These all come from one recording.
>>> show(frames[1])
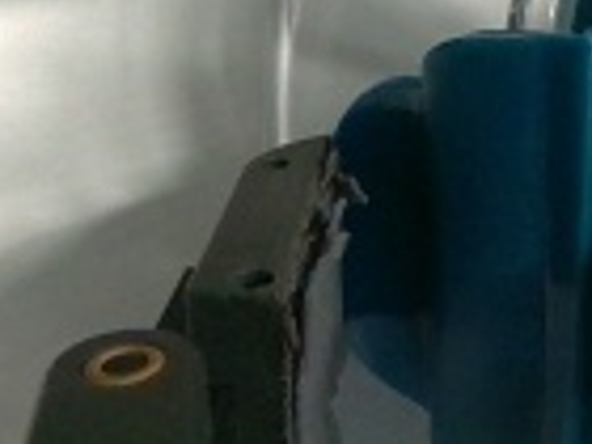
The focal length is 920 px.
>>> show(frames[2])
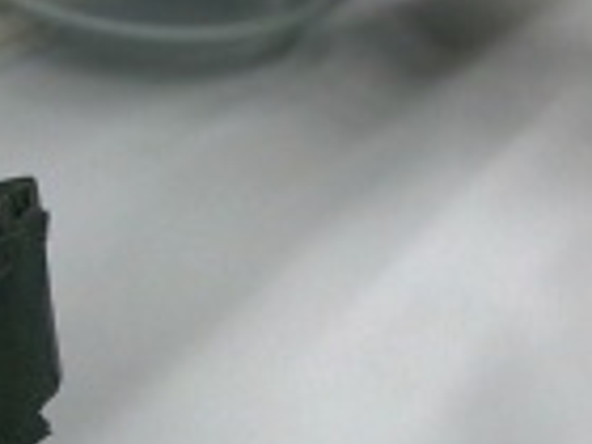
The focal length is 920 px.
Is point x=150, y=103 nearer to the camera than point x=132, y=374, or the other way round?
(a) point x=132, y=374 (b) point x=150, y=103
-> (a) point x=132, y=374
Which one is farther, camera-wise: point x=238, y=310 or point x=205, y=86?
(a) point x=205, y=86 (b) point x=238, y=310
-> (a) point x=205, y=86
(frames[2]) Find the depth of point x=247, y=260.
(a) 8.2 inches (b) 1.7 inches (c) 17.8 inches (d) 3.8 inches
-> (a) 8.2 inches
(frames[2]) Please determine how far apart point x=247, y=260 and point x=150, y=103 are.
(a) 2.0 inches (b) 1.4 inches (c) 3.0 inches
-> (a) 2.0 inches
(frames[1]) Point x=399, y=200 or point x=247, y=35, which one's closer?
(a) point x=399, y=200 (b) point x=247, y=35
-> (a) point x=399, y=200
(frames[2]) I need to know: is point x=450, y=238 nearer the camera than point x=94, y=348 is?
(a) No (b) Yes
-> (a) No
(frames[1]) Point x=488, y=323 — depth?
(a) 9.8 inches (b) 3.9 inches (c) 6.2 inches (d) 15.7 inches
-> (b) 3.9 inches
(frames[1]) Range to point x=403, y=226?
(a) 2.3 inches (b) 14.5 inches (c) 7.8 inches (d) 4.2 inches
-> (d) 4.2 inches
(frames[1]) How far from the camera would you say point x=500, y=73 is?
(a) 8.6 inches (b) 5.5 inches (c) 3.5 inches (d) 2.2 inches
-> (c) 3.5 inches
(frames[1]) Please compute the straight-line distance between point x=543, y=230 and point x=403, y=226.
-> 0.8 inches
